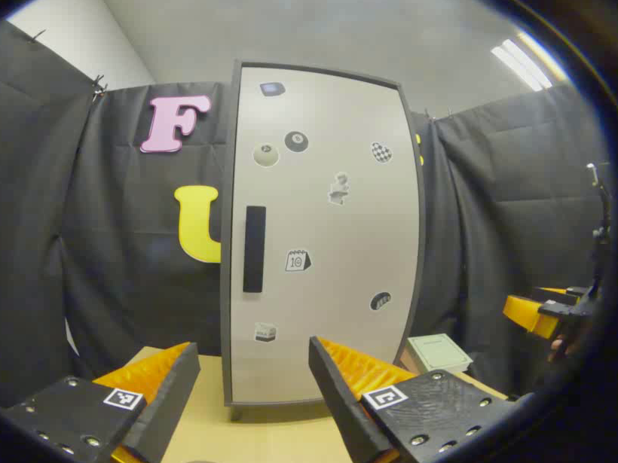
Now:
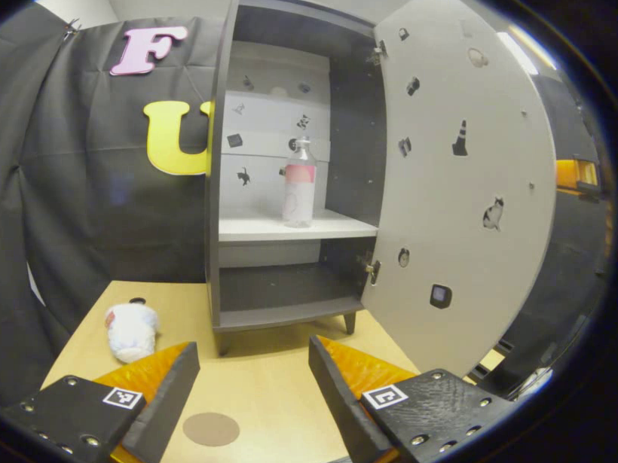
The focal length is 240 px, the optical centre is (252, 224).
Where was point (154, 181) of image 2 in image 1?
[185, 265]
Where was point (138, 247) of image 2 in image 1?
[169, 320]
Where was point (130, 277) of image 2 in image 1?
[161, 345]
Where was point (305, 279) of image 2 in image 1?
hidden
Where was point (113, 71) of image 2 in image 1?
[142, 147]
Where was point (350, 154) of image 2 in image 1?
hidden
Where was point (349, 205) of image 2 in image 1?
hidden
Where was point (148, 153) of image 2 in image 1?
[180, 239]
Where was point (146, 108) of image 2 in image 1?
[177, 192]
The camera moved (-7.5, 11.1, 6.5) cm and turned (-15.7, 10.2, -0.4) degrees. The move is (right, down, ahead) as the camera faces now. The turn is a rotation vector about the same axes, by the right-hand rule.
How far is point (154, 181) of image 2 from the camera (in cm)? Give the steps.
Same point in image 1: (185, 265)
Lens distortion: too large to triangulate
Depth ≈ 81.9 cm
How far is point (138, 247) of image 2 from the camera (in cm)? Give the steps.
Same point in image 1: (169, 320)
Lens distortion: too large to triangulate
Depth ≈ 86.3 cm
